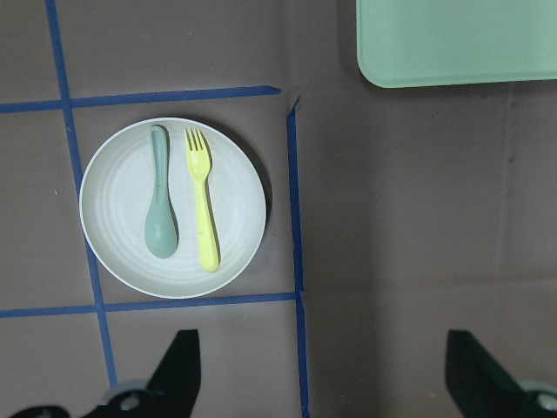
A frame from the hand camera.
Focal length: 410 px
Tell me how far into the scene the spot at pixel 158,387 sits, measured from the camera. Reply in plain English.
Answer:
Looking through the camera, the spot at pixel 158,387 is about 0.104 metres away.
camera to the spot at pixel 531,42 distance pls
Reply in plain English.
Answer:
The photo places the spot at pixel 531,42 at a depth of 0.425 metres.
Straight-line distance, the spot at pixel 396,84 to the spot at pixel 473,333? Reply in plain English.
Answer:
Straight-line distance, the spot at pixel 396,84 to the spot at pixel 473,333: 0.316 metres.
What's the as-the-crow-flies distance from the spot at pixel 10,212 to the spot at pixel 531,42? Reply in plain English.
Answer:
The spot at pixel 531,42 lies at a distance from the spot at pixel 10,212 of about 0.598 metres.
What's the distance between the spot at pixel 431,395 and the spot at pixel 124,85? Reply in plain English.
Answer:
Measured point to point, the spot at pixel 431,395 and the spot at pixel 124,85 are 0.523 metres apart.
